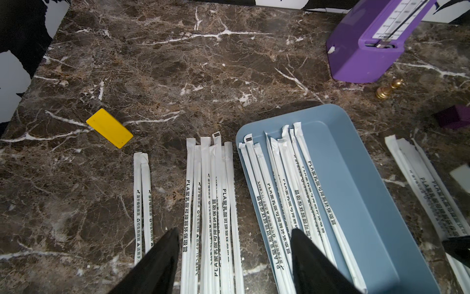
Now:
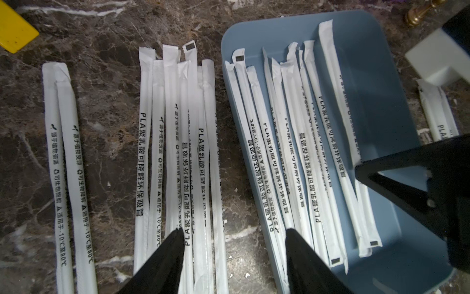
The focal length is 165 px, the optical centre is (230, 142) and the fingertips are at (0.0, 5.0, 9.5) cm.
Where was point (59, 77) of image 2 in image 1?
[143, 161]
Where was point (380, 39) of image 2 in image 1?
[347, 121]
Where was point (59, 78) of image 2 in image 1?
[142, 162]
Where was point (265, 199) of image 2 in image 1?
[271, 241]
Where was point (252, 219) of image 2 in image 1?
[263, 258]
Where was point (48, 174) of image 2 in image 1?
[132, 222]
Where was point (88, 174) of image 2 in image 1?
[154, 221]
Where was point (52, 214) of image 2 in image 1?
[133, 248]
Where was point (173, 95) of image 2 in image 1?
[207, 168]
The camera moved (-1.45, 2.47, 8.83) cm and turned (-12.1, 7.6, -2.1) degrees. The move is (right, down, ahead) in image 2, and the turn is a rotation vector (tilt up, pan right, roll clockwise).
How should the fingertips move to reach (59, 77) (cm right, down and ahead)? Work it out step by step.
In image 1: (143, 161)
Lens distortion: small
Corrected for the turn = (143, 161) rotated by (12.1, -7.6, 2.1) degrees = (113, 122)
Parallax in x = 113 - 59 = 54 px
Pixels from centre = 113 - 230 = -117 px
Depth = (focal length * move right - pixels from centre * move ahead) / parallax = (165 * (-1.45) - (-117) * 8.83) / 54 = (-239.25 - (-1033.11)) / 54 = 793.86 / 54 = 14.7 cm
Right of the camera ~ -15.3 cm
Down from the camera ~ -5.5 cm
From the fingertips = (right, down, depth) - fingertips = (-15.3, -5.5, 14.7) - (0.0, 5.0, 9.5) = (-15.3, -10.5, 5.2) cm
Between the fingers? no
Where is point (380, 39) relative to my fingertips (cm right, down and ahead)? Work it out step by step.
In image 1: (347, 121)
Lens distortion: small
Corrected for the turn = (347, 121) rotated by (12.1, -7.6, 2.1) degrees = (322, 91)
Parallax in x = 322 - 380 = -58 px
Pixels from centre = 322 - 230 = 92 px
Depth = (focal length * move right - pixels from centre * move ahead) / parallax = (165 * (-1.45) - 92 * 8.83) / (-58) = (-239.25 - 812.36) / (-58) = -1051.61 / (-58) = 18.1 cm
Right of the camera ~ 16.6 cm
Down from the camera ~ -10.6 cm
From the fingertips = (right, down, depth) - fingertips = (16.6, -10.6, 18.1) - (0.0, 5.0, 9.5) = (16.6, -15.6, 8.6) cm
Between the fingers? no
